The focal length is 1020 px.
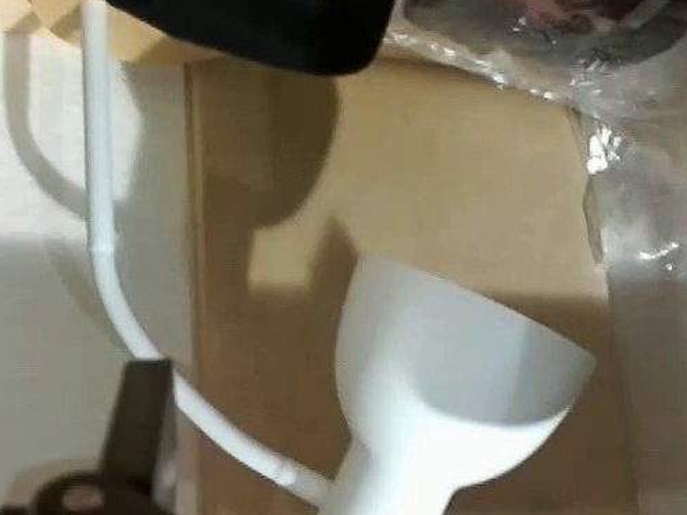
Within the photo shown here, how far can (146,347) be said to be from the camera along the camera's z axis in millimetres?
521

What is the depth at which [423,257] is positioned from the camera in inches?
27.11

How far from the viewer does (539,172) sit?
74.2 cm

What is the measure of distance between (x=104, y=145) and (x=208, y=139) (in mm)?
114

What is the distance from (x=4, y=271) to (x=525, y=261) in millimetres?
350

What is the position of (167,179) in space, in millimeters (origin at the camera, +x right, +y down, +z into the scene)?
(-114, -50, 652)

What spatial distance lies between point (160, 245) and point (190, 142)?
0.072 meters

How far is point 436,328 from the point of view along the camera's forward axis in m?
0.436

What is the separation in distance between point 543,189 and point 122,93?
301 mm

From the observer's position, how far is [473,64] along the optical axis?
70.2 centimetres

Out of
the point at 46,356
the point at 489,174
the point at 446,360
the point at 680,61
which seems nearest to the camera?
the point at 446,360

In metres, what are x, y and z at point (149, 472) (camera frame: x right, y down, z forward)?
(-0.024, 0.027, 0.123)

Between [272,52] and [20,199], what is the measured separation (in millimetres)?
218

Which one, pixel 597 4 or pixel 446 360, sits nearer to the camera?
pixel 446 360

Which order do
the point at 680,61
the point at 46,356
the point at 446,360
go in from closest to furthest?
1. the point at 446,360
2. the point at 46,356
3. the point at 680,61

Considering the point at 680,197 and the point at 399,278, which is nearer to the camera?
the point at 399,278

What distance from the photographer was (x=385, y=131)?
70.4 centimetres

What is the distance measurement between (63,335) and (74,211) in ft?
0.261

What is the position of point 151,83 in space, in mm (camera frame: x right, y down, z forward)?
(-126, -114, 666)

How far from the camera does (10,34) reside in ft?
2.115

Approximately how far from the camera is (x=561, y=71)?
689 millimetres

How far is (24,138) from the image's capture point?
24.88 inches
